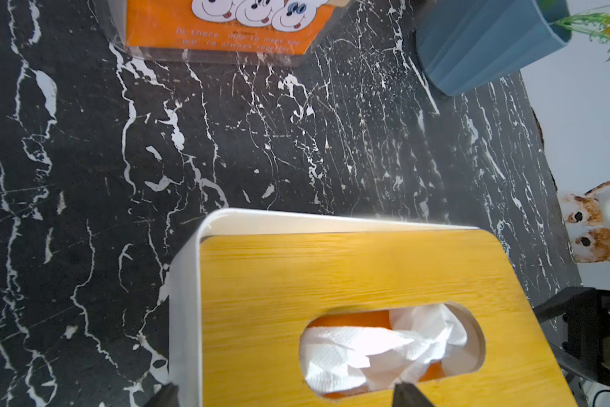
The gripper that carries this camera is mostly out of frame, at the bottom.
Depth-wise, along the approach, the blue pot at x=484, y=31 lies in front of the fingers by 12 inches.
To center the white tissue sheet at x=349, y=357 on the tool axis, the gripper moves 1 inch right and 1 inch down.
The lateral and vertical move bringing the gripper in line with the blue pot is 8 inches right and 5 inches up.
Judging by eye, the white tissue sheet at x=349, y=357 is 6 inches from the camera.
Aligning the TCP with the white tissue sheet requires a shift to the right.
